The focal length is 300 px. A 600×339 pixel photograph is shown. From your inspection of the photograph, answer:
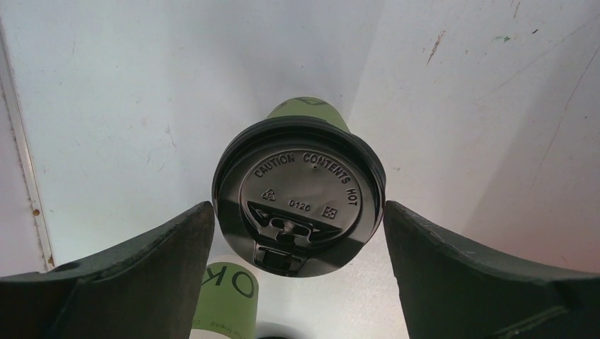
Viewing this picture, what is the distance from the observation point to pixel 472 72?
0.736 ft

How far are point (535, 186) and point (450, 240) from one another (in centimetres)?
23.6

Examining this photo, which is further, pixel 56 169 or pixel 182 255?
pixel 56 169

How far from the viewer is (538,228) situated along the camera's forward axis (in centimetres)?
28.7

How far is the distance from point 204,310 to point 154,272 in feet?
0.636

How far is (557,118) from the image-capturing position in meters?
0.237

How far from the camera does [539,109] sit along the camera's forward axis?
235mm

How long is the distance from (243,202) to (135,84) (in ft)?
0.533

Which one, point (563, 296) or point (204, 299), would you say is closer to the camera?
point (563, 296)

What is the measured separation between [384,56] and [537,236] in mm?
234

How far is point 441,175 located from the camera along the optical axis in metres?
0.266

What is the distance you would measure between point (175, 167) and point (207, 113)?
64mm

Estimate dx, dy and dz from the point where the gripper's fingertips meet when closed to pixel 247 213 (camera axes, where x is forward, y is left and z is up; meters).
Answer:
(0.003, 0.025, -0.004)

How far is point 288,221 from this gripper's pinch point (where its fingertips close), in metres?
0.009

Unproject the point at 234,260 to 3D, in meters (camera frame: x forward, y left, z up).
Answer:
(0.316, 0.070, -0.093)

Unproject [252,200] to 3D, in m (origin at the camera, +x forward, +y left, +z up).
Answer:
(0.148, 0.024, -0.014)

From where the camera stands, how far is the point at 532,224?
0.935 feet

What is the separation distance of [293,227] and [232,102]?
0.134 metres

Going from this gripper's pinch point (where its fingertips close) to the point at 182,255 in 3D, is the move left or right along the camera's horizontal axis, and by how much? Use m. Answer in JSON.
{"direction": "left", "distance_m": 0.041}

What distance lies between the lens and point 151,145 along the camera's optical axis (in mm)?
266

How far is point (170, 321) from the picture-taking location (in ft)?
0.327

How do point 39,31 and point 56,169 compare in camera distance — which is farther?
point 56,169

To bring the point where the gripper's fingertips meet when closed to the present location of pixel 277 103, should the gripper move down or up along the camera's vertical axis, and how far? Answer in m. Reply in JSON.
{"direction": "up", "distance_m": 0.071}

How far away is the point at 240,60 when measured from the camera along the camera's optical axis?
22.8 cm

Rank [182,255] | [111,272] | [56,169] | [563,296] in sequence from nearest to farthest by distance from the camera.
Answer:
1. [563,296]
2. [111,272]
3. [182,255]
4. [56,169]

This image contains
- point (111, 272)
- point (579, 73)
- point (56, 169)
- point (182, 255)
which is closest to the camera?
point (111, 272)

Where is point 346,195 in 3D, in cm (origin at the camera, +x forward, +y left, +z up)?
(14.3, -2.1, -1.2)
